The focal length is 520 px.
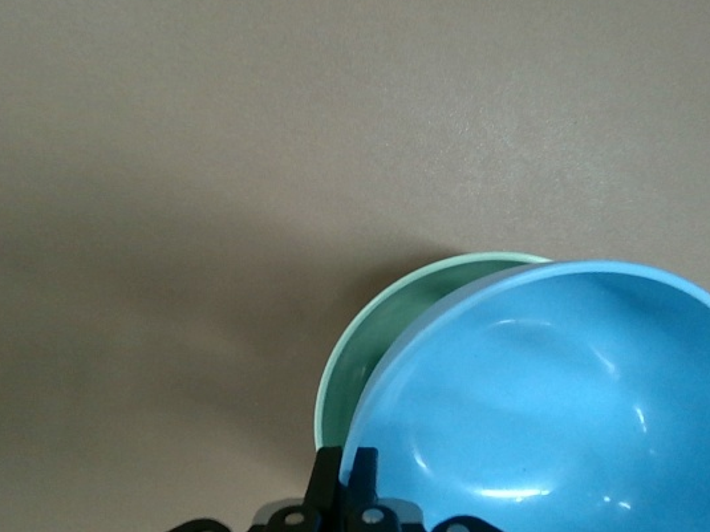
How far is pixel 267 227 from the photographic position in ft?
0.764

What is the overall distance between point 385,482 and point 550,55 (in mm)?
188

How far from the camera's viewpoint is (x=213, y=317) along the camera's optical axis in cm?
23.9

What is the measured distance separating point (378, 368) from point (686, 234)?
18.2 cm

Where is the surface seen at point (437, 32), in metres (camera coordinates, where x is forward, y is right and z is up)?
(0.221, 0.035, 0.100)

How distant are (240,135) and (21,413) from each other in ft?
0.543

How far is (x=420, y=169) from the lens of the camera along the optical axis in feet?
0.752

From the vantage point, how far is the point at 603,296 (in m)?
0.153

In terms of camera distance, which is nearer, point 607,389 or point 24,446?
point 607,389

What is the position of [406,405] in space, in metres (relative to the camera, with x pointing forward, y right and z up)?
(0.171, 0.017, -0.047)

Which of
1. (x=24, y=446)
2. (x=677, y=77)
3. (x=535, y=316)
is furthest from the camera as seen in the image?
(x=24, y=446)

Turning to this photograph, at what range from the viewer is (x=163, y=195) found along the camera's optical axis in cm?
23.0

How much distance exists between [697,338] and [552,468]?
0.068 metres

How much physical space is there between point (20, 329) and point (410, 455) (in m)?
0.187

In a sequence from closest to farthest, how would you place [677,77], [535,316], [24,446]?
[535,316], [677,77], [24,446]

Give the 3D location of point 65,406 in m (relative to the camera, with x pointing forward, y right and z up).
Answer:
(0.244, -0.136, -0.066)

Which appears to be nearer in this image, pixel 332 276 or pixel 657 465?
pixel 657 465

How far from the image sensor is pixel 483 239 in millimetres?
234

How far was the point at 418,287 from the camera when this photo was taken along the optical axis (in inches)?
7.76

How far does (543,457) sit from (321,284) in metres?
0.117

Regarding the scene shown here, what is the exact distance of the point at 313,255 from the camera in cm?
23.5

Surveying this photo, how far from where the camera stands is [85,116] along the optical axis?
225 mm

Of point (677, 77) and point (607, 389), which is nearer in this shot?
point (607, 389)
